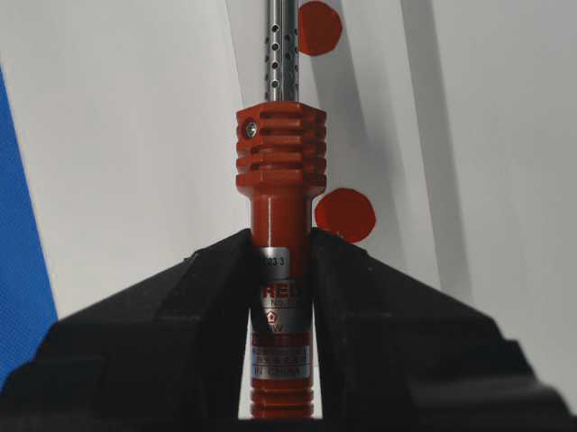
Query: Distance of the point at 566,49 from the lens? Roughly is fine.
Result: 0.20 meters
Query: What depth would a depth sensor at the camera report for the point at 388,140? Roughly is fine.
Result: 0.19 meters
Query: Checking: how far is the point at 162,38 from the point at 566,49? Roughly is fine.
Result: 0.14 meters
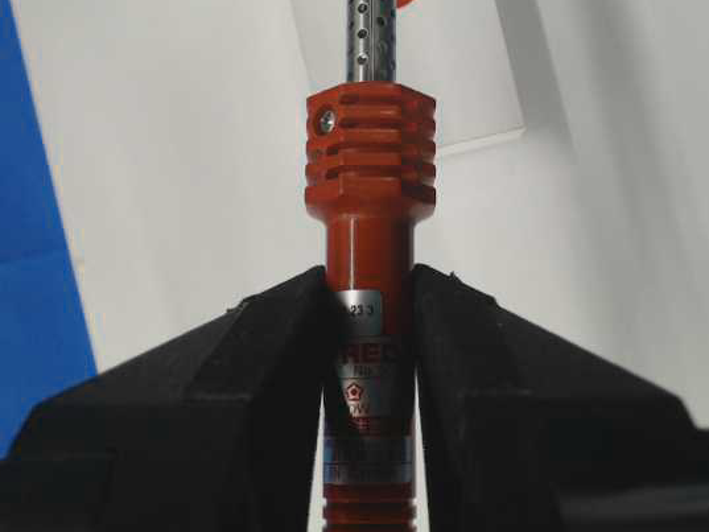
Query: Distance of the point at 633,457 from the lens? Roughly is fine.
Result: 0.08 meters
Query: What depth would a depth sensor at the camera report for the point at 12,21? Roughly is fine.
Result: 0.27 meters
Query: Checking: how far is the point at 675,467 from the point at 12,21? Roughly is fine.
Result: 0.26 meters
